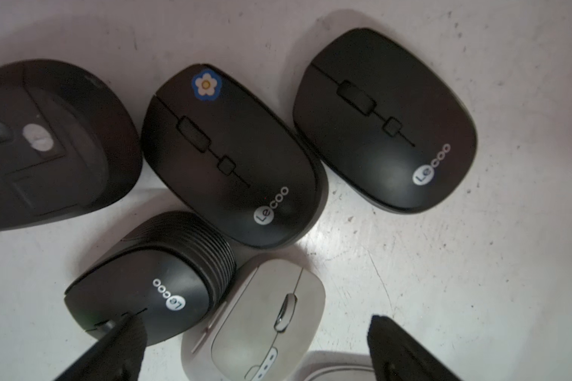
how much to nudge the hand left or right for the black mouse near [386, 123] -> From here, 5.8 cm to the right.
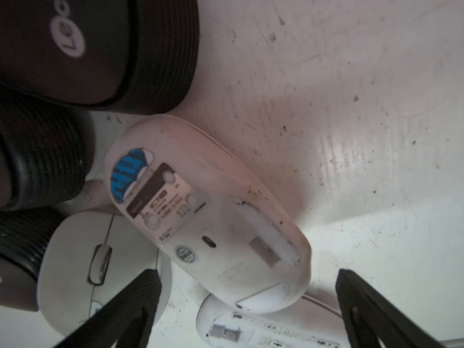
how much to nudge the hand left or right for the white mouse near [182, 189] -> From here, 2.5 cm to the left.
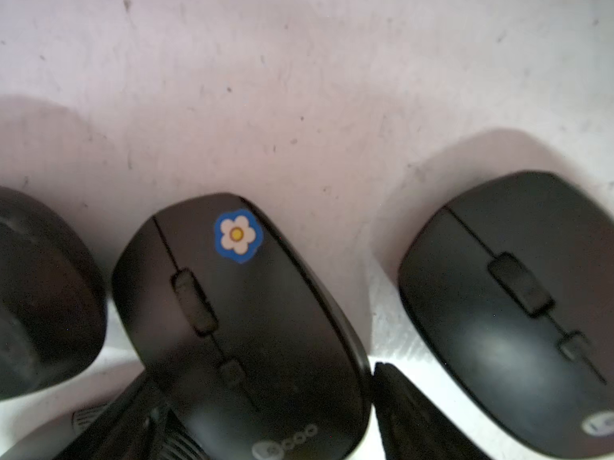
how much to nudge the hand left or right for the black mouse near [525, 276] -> From here, 6.8 cm to the right.
